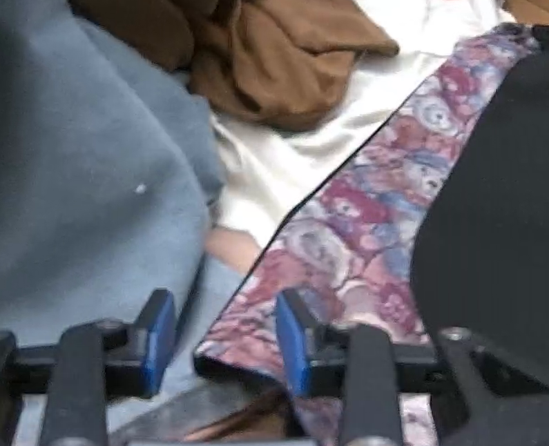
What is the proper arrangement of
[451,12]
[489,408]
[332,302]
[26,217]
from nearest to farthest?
[489,408] < [26,217] < [332,302] < [451,12]

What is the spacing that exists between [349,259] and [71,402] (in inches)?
7.96

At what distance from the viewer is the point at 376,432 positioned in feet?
0.219

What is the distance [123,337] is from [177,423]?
0.110 meters

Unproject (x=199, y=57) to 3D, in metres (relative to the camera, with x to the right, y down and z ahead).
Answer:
(-0.052, -0.116, 0.341)

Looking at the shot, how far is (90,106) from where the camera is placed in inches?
9.01

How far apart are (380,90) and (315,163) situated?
0.360ft

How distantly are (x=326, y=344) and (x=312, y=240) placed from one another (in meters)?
0.151

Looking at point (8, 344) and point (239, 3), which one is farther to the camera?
point (239, 3)

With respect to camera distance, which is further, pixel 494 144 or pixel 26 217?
pixel 494 144

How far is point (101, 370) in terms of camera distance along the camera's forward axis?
81 mm

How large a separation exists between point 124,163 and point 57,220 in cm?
4.2

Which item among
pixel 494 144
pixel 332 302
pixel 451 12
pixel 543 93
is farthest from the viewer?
pixel 451 12

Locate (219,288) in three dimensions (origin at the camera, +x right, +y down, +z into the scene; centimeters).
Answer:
(-2.6, 3.2, 24.2)

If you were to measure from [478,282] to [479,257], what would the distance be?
17 mm

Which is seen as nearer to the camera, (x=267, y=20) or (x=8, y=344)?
(x=8, y=344)

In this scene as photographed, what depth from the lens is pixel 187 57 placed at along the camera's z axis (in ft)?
1.093

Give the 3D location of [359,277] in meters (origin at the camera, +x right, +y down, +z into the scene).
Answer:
(0.043, 0.028, 0.256)

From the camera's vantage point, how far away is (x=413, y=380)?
0.310ft

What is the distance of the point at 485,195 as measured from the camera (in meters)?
0.311

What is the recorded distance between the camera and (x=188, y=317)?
0.751 ft

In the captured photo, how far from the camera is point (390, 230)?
283 millimetres

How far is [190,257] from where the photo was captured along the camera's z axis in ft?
0.785
